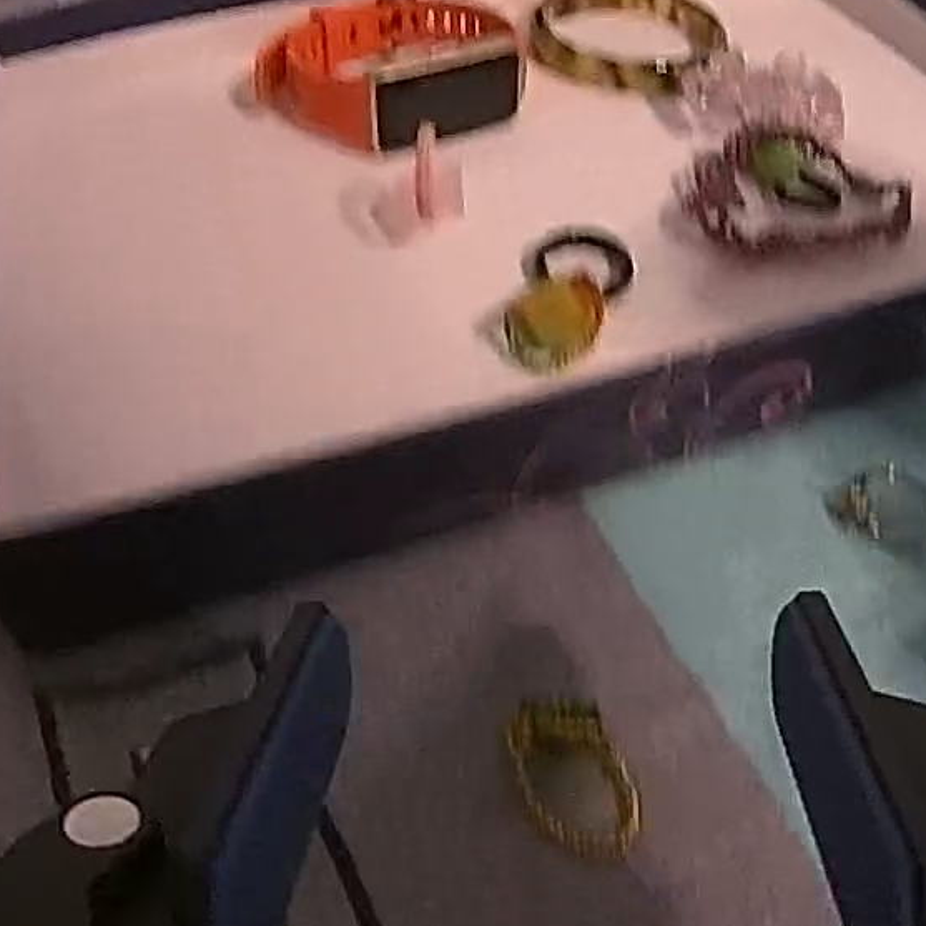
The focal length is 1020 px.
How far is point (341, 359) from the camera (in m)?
0.203
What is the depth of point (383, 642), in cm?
16.1
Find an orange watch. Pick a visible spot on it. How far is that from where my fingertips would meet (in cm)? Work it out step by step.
Where the fingertips would meet: at (554, 628), depth ≈ 13.1 cm
Orange watch: at (396, 65), depth ≈ 24.2 cm
Ahead = object depth - fingertip depth = 24.2 - 13.1 = 11.1 cm
Right of the fingertips ≈ -3.9 cm
Down from the fingertips ≈ -10.8 cm
Distance = √(ahead² + right² + down²) = √(11.1² + (-3.9)² + (-10.8)²) = 16.0 cm
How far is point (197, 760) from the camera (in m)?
0.086
